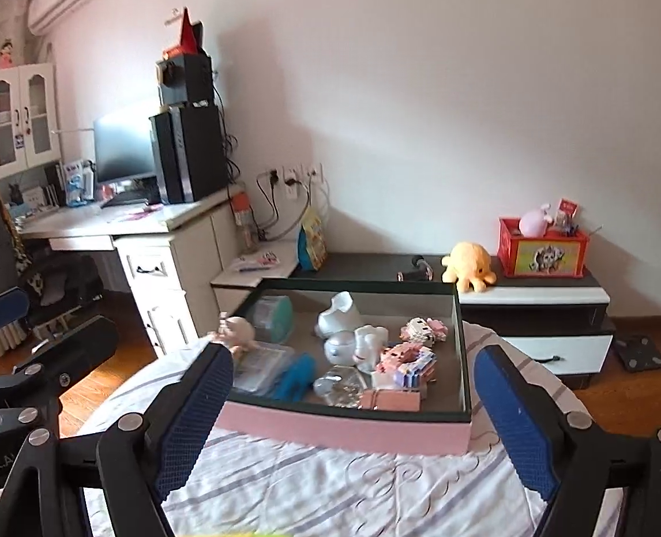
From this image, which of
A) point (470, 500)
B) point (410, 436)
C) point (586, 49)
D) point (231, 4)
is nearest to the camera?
point (470, 500)

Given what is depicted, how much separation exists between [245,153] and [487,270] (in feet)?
3.528

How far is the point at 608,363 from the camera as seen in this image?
44.48 inches

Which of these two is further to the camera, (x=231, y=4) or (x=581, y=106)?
(x=231, y=4)

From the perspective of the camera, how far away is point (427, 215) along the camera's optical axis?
1.356 metres

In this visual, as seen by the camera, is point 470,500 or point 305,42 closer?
point 470,500

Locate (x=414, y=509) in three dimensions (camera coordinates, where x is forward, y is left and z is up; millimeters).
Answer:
(226, -62, -189)

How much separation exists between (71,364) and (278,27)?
58.39 inches

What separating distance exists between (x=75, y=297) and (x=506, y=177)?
2.024 m

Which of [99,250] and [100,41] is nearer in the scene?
[99,250]

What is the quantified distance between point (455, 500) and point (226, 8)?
172.2 cm

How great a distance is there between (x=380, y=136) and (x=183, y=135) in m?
0.733

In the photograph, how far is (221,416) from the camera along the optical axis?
0.317m

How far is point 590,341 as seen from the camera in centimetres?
97.9

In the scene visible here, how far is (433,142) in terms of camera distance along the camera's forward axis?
1.235 m

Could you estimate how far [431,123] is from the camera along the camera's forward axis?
120.9cm

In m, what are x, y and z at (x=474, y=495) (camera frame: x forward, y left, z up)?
(0.225, -0.111, -0.183)

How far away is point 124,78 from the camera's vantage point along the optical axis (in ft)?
4.728

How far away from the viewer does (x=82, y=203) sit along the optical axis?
1.720 meters

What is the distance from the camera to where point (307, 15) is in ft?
3.754

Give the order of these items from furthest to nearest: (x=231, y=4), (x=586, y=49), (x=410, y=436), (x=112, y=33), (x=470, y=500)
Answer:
(x=112, y=33) > (x=231, y=4) > (x=586, y=49) > (x=410, y=436) > (x=470, y=500)

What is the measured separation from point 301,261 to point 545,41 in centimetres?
129.0

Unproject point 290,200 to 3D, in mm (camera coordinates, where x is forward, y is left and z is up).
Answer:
(1453, 168, 281)
